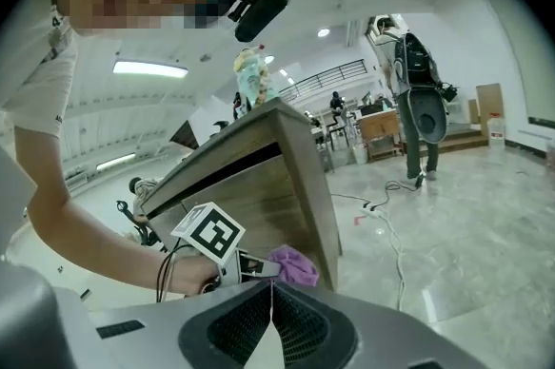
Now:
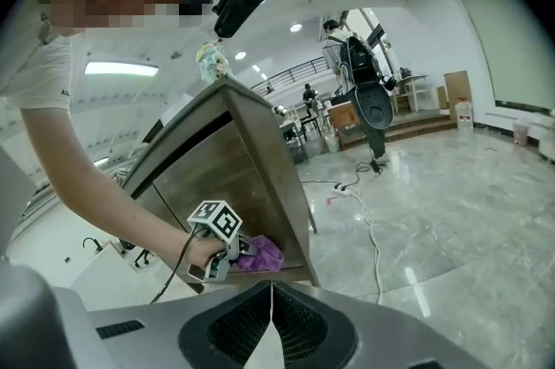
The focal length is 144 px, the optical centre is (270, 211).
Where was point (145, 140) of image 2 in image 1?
[172, 139]
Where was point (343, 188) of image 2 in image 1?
[372, 208]
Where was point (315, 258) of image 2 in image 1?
[339, 284]
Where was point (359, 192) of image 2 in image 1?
[388, 214]
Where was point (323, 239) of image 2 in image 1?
[348, 263]
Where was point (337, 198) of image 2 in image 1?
[365, 218]
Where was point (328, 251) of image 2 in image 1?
[353, 278]
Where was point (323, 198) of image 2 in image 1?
[350, 216]
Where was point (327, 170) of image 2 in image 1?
[354, 184]
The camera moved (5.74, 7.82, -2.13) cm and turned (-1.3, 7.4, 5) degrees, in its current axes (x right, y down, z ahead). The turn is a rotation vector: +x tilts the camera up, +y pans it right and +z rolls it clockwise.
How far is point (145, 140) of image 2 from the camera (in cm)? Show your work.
In image 1: (172, 139)
Lens distortion: too large to triangulate
Depth ≈ 351.4 cm
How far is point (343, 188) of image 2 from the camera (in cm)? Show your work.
In image 1: (372, 208)
Lens distortion: too large to triangulate
Depth ≈ 109.2 cm
